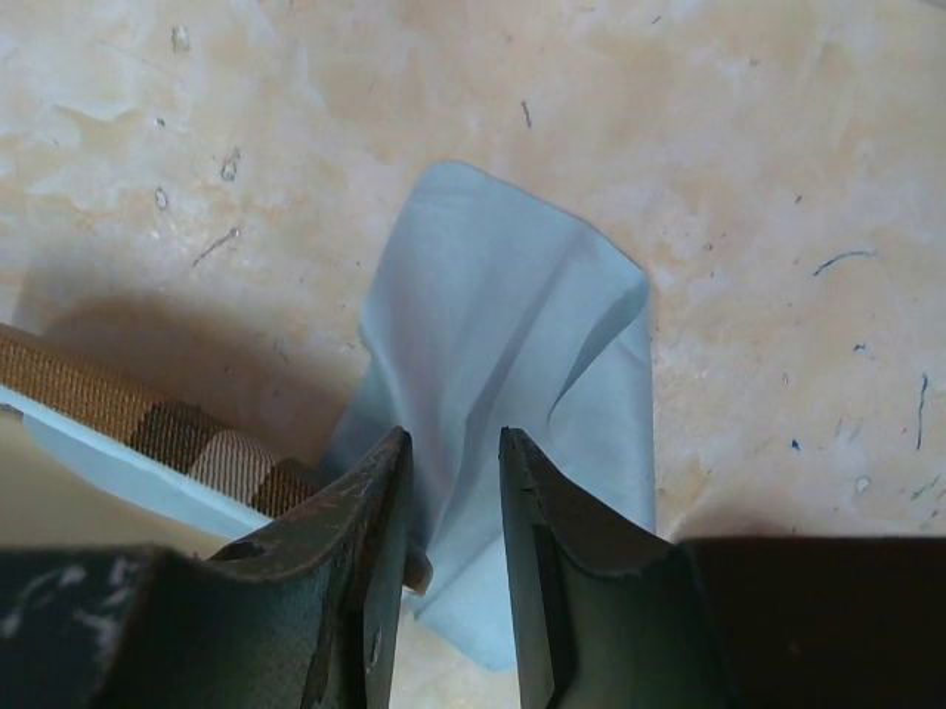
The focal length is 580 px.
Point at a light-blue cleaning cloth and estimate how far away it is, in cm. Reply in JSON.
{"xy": [504, 318], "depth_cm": 17.9}
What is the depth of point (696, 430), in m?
0.184
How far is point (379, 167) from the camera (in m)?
0.174
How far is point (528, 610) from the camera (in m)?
0.090
